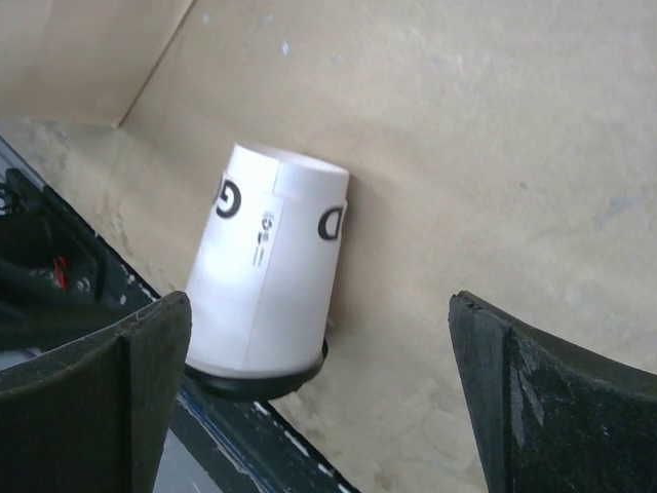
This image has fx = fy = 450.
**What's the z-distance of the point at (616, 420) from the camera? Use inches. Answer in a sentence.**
From the viewpoint of this photo, the point at (616, 420) is 2.5 in away.

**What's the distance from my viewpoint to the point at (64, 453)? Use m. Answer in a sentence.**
The depth of the point at (64, 453) is 0.076 m.

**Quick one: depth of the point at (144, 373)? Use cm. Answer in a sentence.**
The point at (144, 373) has a depth from the camera of 10.9 cm.

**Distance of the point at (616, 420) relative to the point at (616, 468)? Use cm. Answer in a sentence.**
The distance separating the point at (616, 468) and the point at (616, 420) is roughly 0.7 cm.

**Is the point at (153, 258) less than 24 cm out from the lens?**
no

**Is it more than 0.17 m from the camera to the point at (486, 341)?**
no

